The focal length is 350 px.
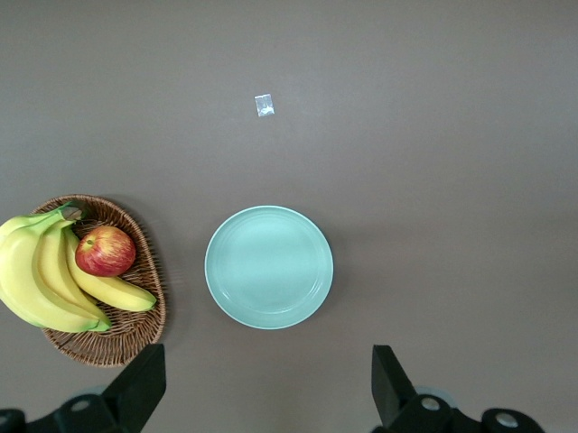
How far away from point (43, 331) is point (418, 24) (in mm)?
742

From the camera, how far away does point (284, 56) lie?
1.677 feet

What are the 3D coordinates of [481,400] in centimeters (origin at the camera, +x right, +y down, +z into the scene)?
(32.9, 31.2, 60.1)

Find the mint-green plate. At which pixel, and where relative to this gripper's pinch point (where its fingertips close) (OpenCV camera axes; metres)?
(268,267), offset (-0.027, 0.013, 0.395)

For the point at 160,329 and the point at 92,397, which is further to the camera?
the point at 160,329

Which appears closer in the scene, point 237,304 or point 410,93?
point 410,93

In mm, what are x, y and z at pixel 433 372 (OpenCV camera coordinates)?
(242, 259, 593)

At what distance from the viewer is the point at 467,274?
566 millimetres

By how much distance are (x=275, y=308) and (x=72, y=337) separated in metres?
0.333

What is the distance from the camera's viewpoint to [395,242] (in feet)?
1.828

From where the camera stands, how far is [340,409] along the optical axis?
1.989 ft

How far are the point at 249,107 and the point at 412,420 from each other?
1.615 ft

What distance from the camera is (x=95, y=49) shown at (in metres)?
0.511

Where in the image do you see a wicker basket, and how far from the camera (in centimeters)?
(135, 336), 57.1 centimeters

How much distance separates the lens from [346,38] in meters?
0.507

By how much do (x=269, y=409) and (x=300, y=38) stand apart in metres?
0.607

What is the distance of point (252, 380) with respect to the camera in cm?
59.8

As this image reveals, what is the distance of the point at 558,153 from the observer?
533 mm
